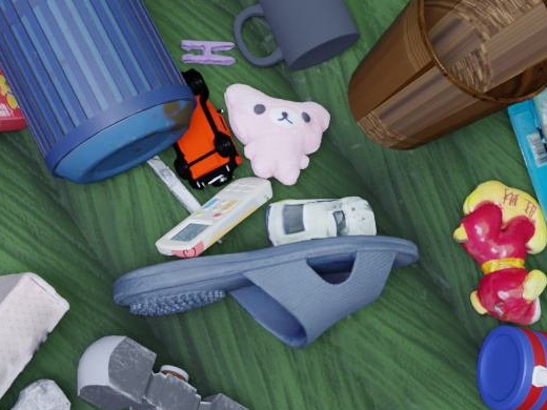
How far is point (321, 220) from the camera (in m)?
0.837
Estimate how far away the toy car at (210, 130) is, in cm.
82.7
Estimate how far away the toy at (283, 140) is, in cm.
84.5
